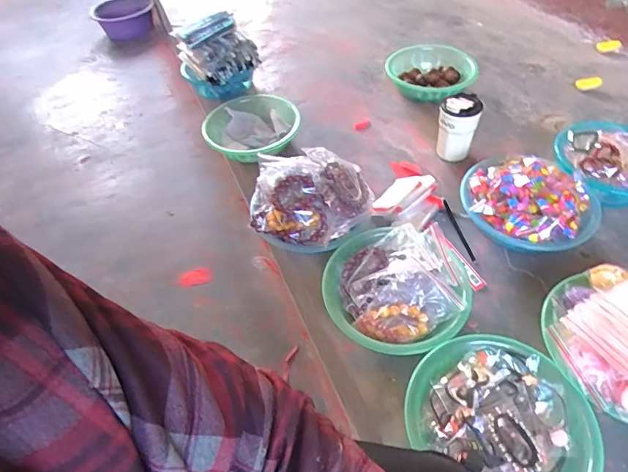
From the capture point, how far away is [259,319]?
1.018 m

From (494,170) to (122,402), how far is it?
2.575ft

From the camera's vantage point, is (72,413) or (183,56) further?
(183,56)

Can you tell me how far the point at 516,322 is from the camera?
0.724 meters

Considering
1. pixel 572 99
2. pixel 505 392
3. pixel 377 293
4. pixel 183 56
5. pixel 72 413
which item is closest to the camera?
pixel 72 413

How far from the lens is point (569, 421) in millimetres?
554

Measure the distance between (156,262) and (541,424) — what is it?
0.939 metres

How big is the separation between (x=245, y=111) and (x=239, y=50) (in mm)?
188

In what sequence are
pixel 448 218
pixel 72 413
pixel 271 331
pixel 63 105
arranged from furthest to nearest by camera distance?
1. pixel 63 105
2. pixel 271 331
3. pixel 448 218
4. pixel 72 413

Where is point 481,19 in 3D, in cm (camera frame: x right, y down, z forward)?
(56.1, -72.5, 141.2)

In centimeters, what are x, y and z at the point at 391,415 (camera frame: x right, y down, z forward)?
(11.9, 27.6, 64.9)

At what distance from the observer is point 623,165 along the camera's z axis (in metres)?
0.826

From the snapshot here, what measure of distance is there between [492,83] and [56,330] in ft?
4.101

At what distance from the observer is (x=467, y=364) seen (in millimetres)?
612

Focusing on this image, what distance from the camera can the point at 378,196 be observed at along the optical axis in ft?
3.013

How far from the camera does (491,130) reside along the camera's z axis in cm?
102.8

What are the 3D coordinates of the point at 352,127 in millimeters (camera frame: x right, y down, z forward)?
(99, -280, 1090)

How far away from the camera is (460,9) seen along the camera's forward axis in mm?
1413

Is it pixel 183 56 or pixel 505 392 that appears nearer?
pixel 505 392

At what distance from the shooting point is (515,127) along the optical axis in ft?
3.418

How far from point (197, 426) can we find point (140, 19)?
217.5 cm

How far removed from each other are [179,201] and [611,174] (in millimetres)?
1104

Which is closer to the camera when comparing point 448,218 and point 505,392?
point 505,392
